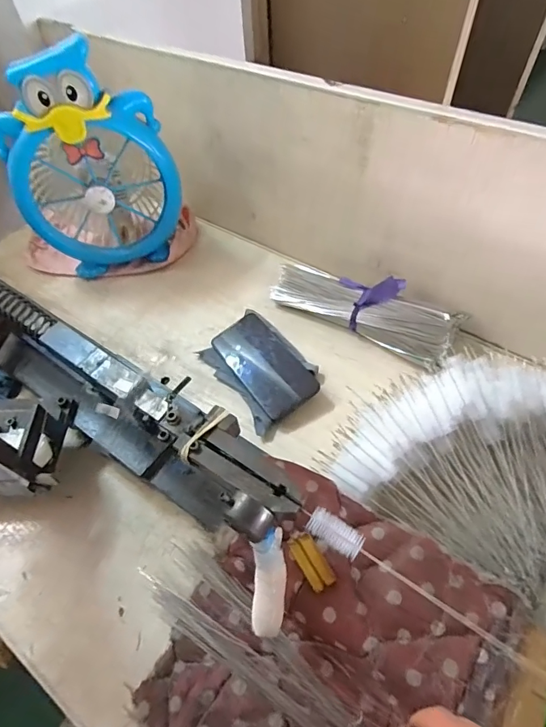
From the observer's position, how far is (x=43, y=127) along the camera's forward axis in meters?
0.522

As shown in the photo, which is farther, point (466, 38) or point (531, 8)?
point (531, 8)

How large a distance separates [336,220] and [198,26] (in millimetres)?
673

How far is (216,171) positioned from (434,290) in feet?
1.268

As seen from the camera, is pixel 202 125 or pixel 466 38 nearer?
pixel 202 125

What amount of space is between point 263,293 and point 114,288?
248 millimetres

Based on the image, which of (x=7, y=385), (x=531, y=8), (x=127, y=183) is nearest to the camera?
(x=7, y=385)

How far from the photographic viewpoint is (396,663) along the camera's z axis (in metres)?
0.354

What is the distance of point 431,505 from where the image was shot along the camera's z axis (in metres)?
0.441

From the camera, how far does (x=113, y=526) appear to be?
0.489m

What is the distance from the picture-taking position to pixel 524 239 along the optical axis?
0.471 meters

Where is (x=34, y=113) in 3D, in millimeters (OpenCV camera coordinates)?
(-293, -307, 524)

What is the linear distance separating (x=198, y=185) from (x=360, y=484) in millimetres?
554

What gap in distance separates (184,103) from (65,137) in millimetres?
189

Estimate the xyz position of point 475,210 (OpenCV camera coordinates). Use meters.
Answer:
(0.225, -0.170, 0.477)

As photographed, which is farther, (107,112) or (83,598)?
(107,112)

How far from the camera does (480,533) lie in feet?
1.407

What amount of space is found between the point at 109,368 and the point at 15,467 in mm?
127

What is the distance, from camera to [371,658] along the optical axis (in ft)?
1.183

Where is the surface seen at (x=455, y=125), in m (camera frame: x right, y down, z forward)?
(0.183, -0.238, 0.429)

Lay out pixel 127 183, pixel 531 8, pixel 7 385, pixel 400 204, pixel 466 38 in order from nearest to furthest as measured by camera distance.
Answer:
pixel 400 204 < pixel 7 385 < pixel 127 183 < pixel 466 38 < pixel 531 8

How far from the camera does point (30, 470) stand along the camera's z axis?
0.429 m

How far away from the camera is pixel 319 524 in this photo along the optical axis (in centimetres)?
32.5
